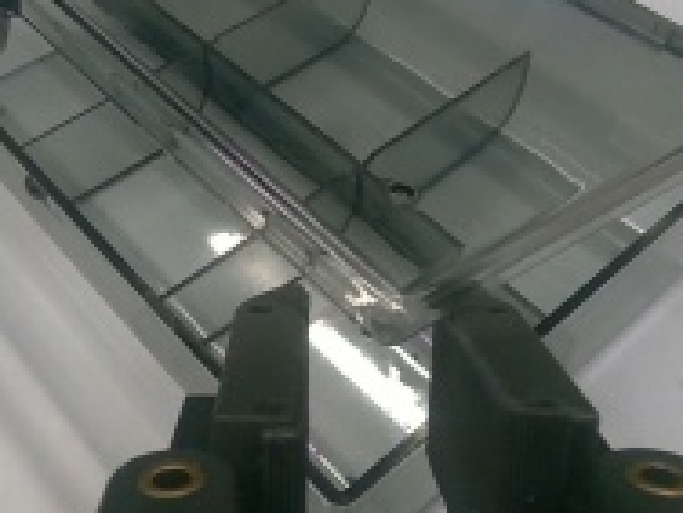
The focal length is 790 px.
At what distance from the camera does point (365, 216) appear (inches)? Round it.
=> 7 in
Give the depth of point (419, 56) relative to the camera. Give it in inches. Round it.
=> 9 in
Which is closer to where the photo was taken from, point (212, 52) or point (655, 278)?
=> point (655, 278)
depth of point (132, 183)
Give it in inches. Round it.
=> 8 in
